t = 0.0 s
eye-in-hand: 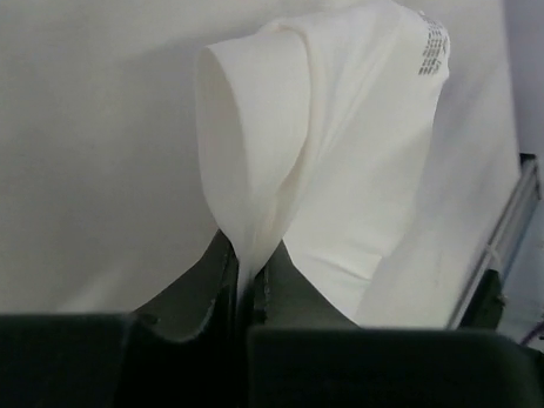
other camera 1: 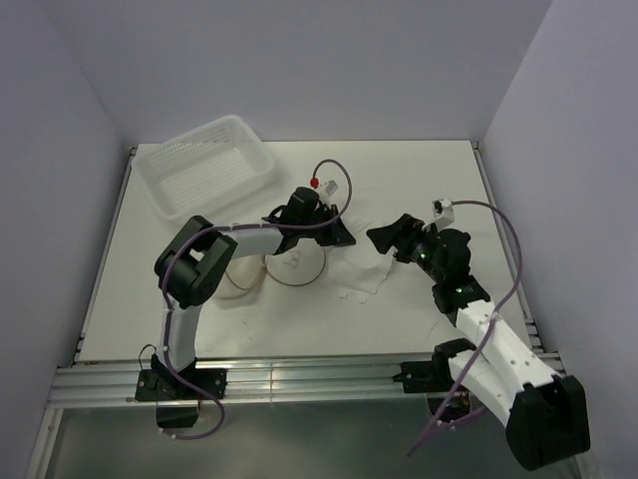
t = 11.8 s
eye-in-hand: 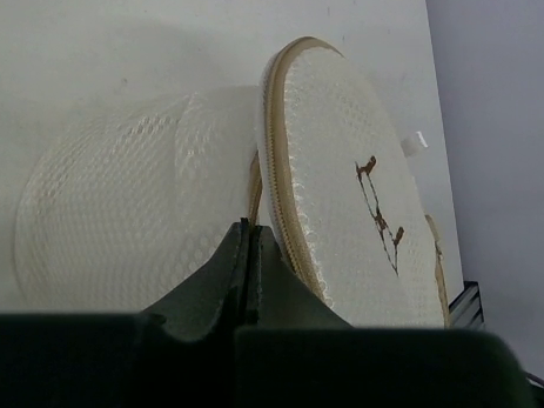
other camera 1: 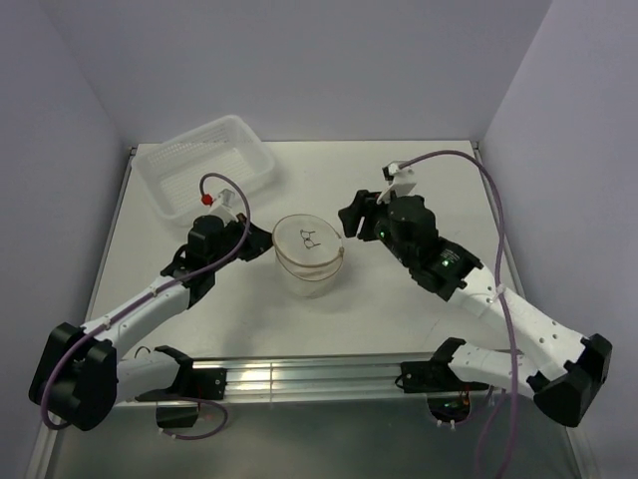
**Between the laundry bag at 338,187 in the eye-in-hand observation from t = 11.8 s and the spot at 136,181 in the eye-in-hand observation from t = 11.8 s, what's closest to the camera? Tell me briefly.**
I'd say the laundry bag at 338,187 in the eye-in-hand observation from t = 11.8 s.

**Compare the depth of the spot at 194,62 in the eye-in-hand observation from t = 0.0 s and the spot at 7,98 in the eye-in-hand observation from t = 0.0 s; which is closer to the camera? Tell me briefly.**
That's the spot at 7,98 in the eye-in-hand observation from t = 0.0 s.

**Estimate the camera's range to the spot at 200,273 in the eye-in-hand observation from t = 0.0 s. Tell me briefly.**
The spot at 200,273 in the eye-in-hand observation from t = 0.0 s sits about 101mm away.

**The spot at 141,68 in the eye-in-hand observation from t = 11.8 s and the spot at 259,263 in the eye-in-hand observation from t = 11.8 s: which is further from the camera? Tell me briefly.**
The spot at 141,68 in the eye-in-hand observation from t = 11.8 s is further away.

